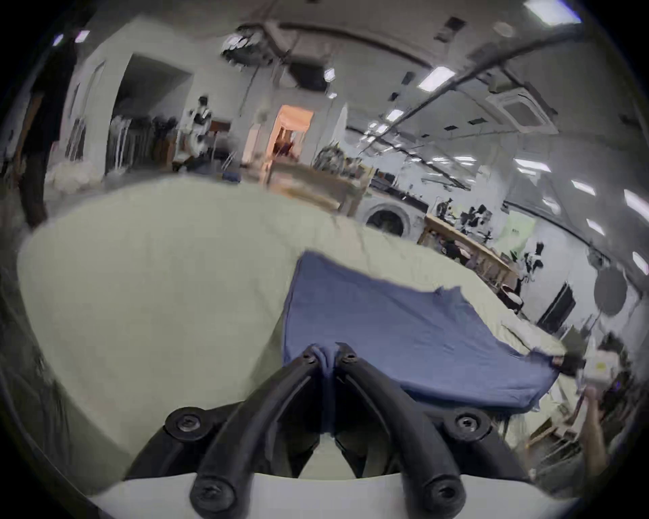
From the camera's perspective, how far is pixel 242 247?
0.44 metres

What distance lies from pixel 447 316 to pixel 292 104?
23.489 feet

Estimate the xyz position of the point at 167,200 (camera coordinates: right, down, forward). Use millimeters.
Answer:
(-528, -199, 483)

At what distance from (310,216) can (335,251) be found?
11.92 inches

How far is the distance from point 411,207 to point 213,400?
1.76 metres

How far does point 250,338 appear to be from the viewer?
0.26m

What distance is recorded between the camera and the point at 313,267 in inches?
18.49

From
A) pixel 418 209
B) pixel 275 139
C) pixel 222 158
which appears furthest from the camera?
pixel 275 139

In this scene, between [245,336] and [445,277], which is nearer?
[245,336]

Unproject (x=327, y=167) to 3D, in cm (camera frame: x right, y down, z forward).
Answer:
(2.6, -85.8, 164.2)

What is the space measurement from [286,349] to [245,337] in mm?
65

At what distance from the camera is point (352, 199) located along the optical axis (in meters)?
1.68

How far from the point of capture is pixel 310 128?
5389mm

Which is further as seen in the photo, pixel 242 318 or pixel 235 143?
pixel 235 143

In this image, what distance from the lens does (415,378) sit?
0.27 metres

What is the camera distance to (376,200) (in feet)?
5.07

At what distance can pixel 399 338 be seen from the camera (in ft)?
1.17

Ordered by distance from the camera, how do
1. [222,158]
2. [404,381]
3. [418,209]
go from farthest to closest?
[222,158]
[418,209]
[404,381]

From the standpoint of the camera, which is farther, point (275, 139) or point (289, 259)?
point (275, 139)

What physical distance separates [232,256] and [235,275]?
6.4 cm

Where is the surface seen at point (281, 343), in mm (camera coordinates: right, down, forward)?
(-66, 127, 272)

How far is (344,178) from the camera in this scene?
5.184 feet

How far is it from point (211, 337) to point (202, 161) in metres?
3.83
